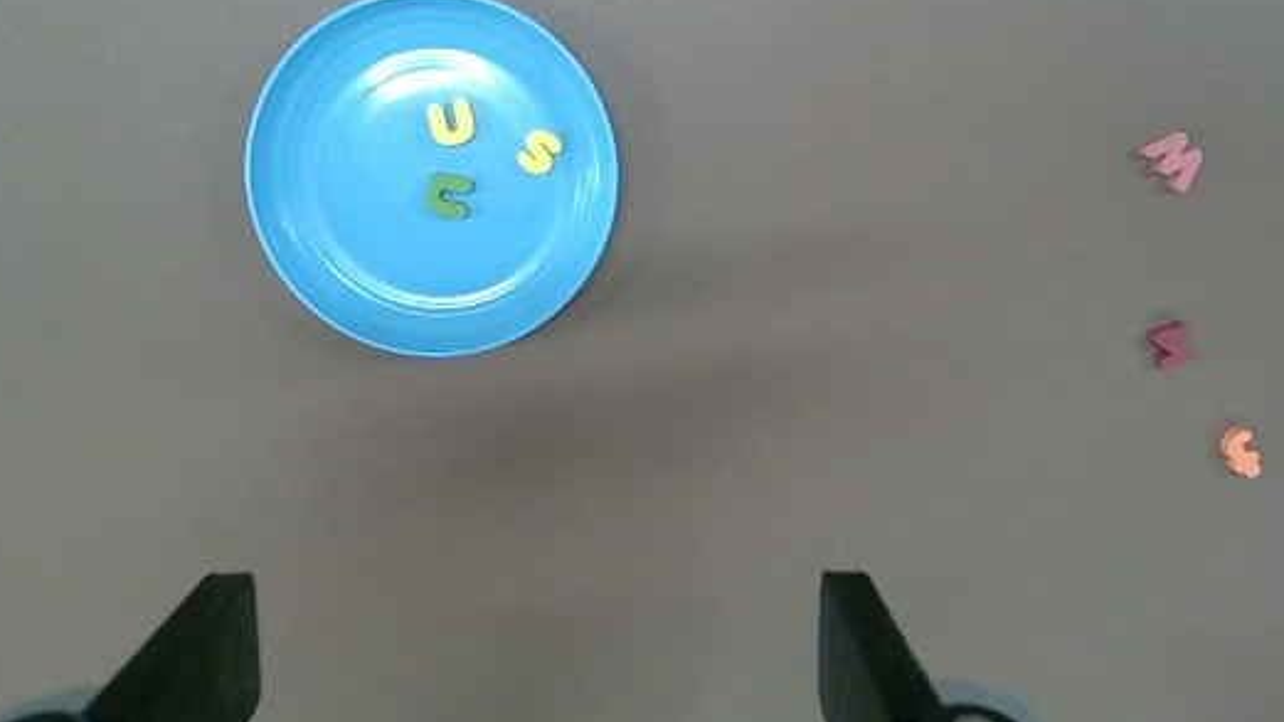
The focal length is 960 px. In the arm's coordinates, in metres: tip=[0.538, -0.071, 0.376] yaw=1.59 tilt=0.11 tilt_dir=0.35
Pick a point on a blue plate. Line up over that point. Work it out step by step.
Blue plate: at (432, 141)
Going straight down, the gripper lands at: (560, 220)
Error right in the picture ≈ -0.069 m
Error up in the picture ≈ 0.044 m
Picture right, in the arm's axes = (cos(yaw), sin(yaw)) = (cos(1.59), sin(1.59)) = (-0.019, 1.000)
Picture up, in the arm's axes = (-sin(yaw), cos(yaw)) = (-1.000, -0.019)
Move = error right * picture right + error up * picture up = -0.069 * (-0.019, 1.000) + 0.044 * (-1.000, -0.019) = (-0.043, -0.070) m
Goal = tip + move = (0.538, -0.071) + (-0.043, -0.070) = (0.495, -0.141) m
Length of the move = sqrt((-0.043)^2 + (-0.070)^2) = 0.082 m
Lined up to begin with (within 0.02 m)? 0.082 >= 0.02, so no
